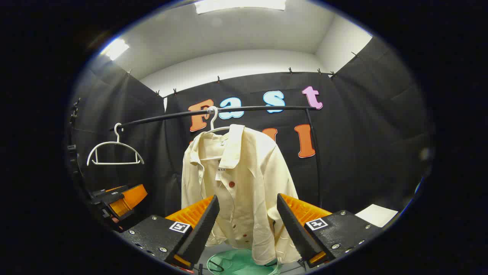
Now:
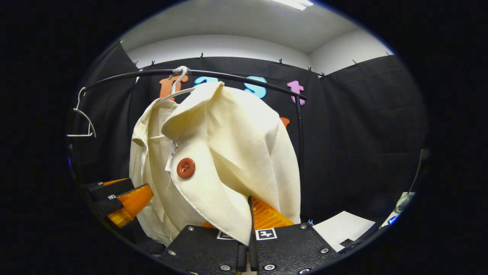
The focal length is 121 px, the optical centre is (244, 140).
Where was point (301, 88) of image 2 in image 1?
[316, 93]
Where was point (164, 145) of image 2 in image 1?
[211, 163]
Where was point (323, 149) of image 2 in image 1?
[347, 147]
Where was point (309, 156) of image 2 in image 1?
[335, 156]
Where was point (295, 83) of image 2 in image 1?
[309, 89]
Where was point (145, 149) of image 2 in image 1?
[201, 168]
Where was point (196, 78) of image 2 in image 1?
[221, 102]
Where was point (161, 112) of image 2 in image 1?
[206, 142]
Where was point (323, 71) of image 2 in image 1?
[331, 69]
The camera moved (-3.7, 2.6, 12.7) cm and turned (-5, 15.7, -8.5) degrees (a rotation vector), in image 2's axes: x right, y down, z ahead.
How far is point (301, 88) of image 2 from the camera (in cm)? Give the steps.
In image 1: (316, 93)
Lens distortion: too large to triangulate
Depth ≈ 97.8 cm
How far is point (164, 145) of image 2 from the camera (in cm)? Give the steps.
In image 1: (211, 163)
Lens distortion: too large to triangulate
Depth ≈ 26.2 cm
